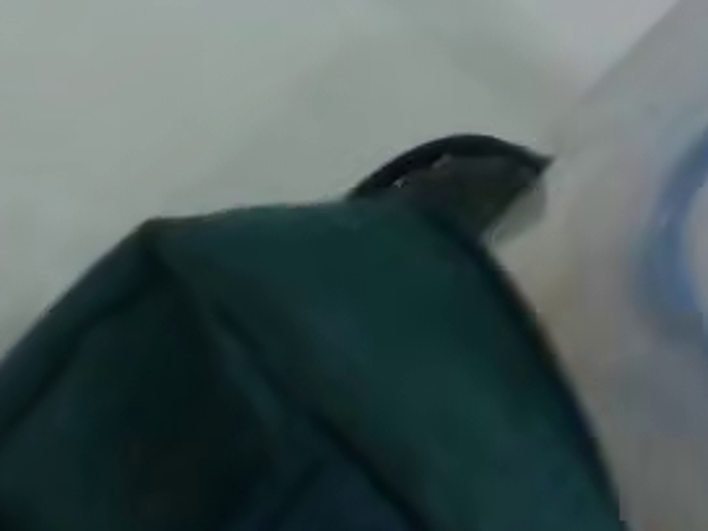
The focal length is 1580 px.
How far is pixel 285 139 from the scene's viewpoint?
46.3 centimetres

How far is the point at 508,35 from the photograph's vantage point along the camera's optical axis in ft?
1.750

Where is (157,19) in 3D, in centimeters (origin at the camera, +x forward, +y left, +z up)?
(46.8, 5.8, 7.4)

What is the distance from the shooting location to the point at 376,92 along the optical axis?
0.491 meters

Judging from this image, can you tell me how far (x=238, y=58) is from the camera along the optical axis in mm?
473

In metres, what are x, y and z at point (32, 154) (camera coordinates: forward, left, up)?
(0.420, 0.086, 0.030)

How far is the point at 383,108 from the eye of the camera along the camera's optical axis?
1.603ft

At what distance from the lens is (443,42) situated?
0.517 metres

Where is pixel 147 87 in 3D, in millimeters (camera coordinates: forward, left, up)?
(451, 59, 51)

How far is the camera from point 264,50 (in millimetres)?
480

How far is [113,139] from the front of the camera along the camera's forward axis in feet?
1.427

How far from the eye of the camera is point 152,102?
448mm
